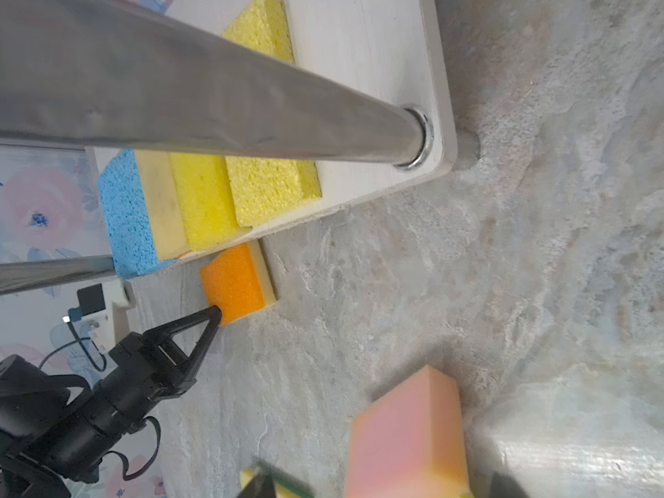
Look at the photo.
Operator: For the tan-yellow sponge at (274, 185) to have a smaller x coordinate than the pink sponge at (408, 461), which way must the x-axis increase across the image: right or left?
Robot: Right.
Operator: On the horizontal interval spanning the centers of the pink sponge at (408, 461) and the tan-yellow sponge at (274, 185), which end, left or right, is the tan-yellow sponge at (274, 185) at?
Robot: Left.
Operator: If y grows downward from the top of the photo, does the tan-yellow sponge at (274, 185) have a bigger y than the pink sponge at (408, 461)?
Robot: No.
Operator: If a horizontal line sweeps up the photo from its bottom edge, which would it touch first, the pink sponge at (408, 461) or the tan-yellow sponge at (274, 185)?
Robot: The pink sponge.
